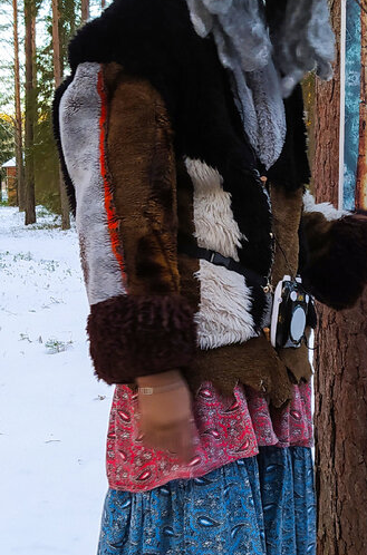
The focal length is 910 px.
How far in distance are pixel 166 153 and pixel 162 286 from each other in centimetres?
25

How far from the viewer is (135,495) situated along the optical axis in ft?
6.12

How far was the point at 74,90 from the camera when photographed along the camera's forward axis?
70.1 inches

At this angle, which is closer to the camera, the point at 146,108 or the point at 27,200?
the point at 146,108

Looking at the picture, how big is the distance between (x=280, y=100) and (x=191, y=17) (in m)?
0.33

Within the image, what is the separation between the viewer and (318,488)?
3053mm

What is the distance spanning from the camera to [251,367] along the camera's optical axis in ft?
6.14

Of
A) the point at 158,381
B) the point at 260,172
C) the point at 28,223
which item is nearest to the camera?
the point at 158,381

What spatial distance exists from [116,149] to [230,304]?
0.38m

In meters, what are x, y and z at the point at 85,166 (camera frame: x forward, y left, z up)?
(1.78, 0.19, 0.21)

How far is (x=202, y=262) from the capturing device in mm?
1821

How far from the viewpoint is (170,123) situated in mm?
1742

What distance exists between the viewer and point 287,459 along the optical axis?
6.58ft

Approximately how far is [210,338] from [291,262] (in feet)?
1.13

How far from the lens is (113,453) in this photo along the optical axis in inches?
75.3

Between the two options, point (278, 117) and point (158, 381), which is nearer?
point (158, 381)

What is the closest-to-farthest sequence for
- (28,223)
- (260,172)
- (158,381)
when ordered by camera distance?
(158,381) < (260,172) < (28,223)

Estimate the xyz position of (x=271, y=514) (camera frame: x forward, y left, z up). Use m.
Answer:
(1.99, -0.19, -0.52)

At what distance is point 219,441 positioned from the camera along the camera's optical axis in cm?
182

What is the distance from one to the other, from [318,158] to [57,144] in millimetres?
1237

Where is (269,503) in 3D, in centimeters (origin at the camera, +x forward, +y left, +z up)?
(200, -19, -50)

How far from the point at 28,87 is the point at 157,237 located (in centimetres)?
2265

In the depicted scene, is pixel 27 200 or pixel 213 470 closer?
pixel 213 470
